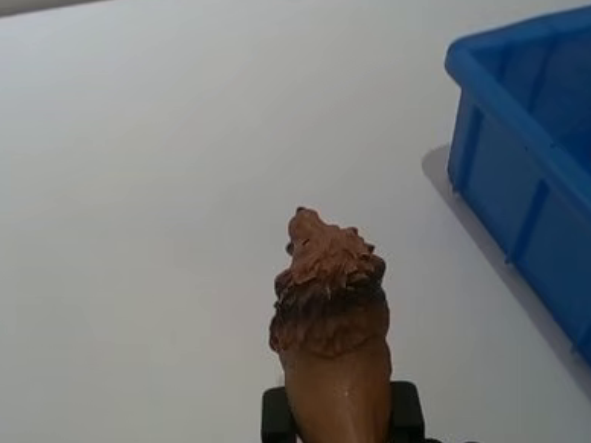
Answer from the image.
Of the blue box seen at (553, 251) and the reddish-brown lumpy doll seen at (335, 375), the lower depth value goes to the reddish-brown lumpy doll.
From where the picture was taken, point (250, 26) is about 39.2 cm away.
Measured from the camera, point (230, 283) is 25.9 cm away.
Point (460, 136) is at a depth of 26.7 cm.
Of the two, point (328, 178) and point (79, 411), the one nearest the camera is point (79, 411).
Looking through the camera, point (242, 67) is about 36.3 cm away.
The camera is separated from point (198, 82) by 35.3 cm.
